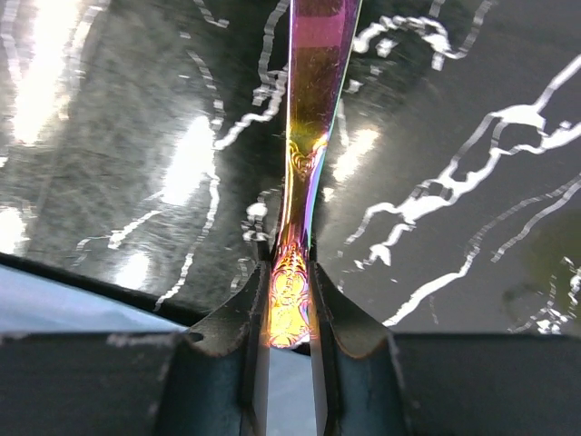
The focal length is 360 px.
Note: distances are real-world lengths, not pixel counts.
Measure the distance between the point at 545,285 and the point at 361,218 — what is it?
0.357 ft

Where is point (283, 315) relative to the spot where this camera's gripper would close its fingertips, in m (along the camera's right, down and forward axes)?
(-0.003, 0.020, 0.001)

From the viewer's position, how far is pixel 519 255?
161 millimetres

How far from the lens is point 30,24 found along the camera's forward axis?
94mm

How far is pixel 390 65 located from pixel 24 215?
0.14 metres

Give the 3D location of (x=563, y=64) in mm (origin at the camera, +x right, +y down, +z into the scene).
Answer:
(85, -50, 111)

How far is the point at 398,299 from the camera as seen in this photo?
17.2 cm

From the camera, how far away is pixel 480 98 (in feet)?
0.38

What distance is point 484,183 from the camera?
5.37 inches

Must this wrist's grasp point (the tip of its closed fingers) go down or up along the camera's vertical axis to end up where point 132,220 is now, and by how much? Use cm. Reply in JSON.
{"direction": "up", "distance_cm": 2.0}

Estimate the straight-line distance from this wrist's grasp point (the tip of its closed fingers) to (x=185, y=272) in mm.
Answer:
45

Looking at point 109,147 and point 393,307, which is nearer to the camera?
point 109,147

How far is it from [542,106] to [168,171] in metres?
0.13

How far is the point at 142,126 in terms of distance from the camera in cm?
11.3

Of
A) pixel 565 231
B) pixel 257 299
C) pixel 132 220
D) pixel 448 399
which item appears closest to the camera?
pixel 448 399

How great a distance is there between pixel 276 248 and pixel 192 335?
0.245ft

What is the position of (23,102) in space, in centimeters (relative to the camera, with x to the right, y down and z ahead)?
(-8.1, -3.6, 10.6)

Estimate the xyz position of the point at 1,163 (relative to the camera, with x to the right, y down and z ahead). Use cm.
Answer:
(-9.7, -1.9, 11.7)

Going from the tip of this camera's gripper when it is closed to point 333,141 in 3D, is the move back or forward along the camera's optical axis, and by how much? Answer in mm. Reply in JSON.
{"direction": "back", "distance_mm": 28}

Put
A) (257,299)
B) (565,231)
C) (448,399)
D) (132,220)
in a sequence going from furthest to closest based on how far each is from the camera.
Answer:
(565,231), (132,220), (257,299), (448,399)

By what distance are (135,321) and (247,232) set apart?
0.07 metres

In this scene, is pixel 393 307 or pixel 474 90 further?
pixel 393 307

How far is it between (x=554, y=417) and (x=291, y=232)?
113mm

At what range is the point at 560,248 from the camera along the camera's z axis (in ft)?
0.53

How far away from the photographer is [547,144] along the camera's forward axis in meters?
0.13

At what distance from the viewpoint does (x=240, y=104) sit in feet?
0.37
